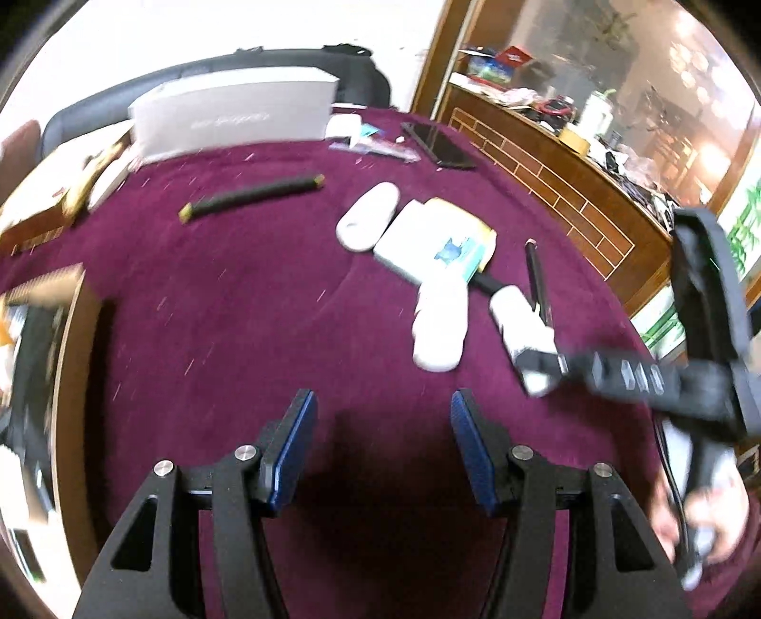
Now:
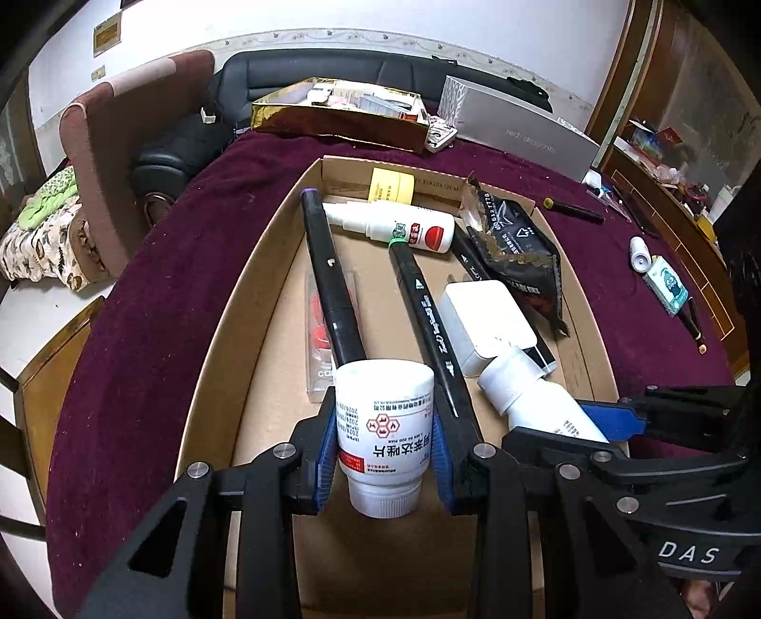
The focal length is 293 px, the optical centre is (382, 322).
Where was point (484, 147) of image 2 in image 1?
[171, 160]
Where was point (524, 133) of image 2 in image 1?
[214, 117]
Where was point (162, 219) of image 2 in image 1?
out of view
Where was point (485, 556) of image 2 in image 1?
on the gripper
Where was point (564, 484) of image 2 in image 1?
on the gripper
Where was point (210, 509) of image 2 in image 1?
on the gripper
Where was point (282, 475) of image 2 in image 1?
on the gripper
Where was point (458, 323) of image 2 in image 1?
out of view
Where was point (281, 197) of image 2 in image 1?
out of view
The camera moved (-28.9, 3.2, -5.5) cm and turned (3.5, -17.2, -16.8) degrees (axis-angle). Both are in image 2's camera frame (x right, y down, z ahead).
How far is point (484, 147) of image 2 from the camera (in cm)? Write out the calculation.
Same point in image 1: (171, 160)
Lens distortion: too large to triangulate
Estimated depth ≈ 40.6 cm
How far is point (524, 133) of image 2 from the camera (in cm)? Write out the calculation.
Same point in image 1: (214, 117)
Lens distortion: too large to triangulate
Estimated depth ≈ 37.7 cm
